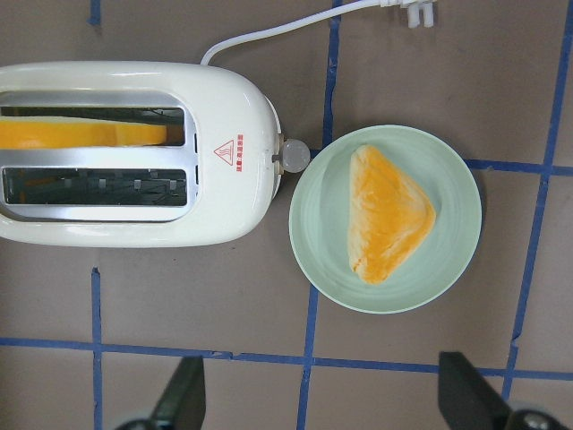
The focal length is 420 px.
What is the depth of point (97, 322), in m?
0.476
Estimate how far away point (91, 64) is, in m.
0.278
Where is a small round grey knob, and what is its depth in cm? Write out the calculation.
Pixel: (295, 157)
Endpoints: (295, 140), (295, 173)
Span in the image = 173 − 140 = 33 px
Actual span ≈ 2.4 cm
Distance from the camera = focal length × actual span ÷ span in the image = 420 × 2.4 ÷ 33 = 30.5 cm
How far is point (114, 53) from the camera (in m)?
0.426
